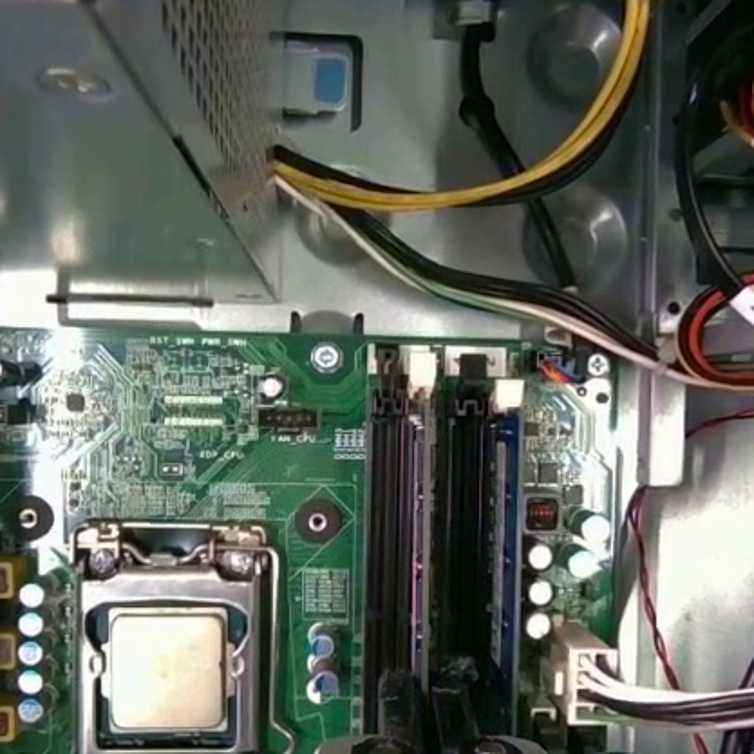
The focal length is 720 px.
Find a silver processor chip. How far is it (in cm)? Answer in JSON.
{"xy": [167, 653], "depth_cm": 18.3}
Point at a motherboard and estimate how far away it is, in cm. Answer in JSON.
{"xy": [114, 559], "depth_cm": 18.5}
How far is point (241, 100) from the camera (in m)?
0.119
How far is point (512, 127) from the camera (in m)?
0.202
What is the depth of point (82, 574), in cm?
18.3
